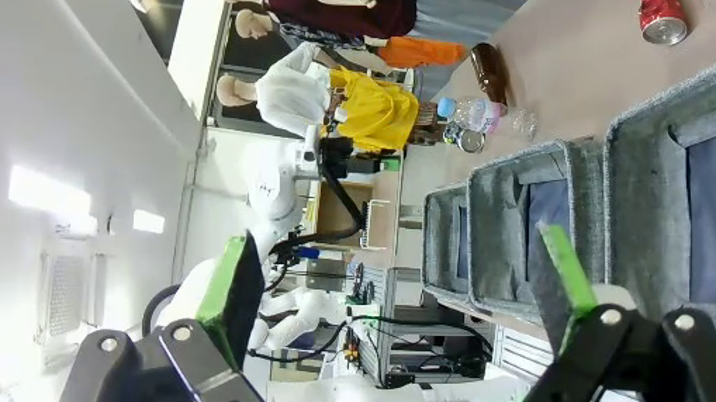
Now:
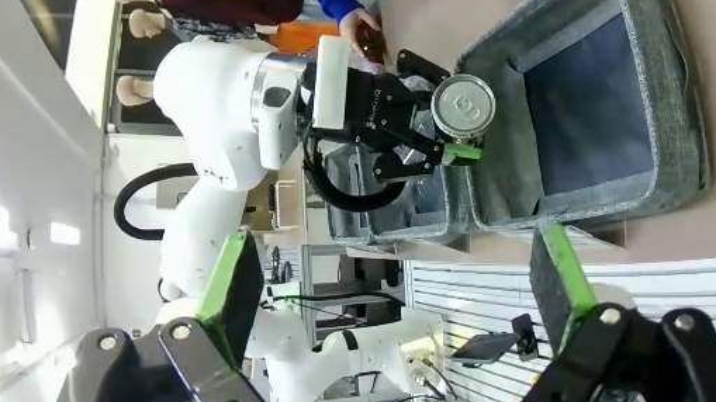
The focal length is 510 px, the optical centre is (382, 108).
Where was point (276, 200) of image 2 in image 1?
[368, 218]
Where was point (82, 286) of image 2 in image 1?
[159, 274]
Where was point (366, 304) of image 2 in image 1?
[445, 336]
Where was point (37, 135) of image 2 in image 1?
[131, 123]
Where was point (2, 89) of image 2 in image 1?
[98, 74]
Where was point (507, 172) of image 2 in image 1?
[649, 266]
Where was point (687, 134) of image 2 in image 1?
out of view
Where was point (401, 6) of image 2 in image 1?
[532, 39]
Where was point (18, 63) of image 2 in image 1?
[118, 51]
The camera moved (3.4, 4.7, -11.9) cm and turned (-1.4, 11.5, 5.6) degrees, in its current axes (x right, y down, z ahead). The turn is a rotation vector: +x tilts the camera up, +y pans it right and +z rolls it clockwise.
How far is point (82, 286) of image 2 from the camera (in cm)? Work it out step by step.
In image 1: (159, 274)
Lens distortion: too large to triangulate
Depth by eye ~ 392.1 cm
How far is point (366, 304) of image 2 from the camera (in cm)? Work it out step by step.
In image 1: (445, 336)
Lens distortion: too large to triangulate
Depth by eye ~ 262.3 cm
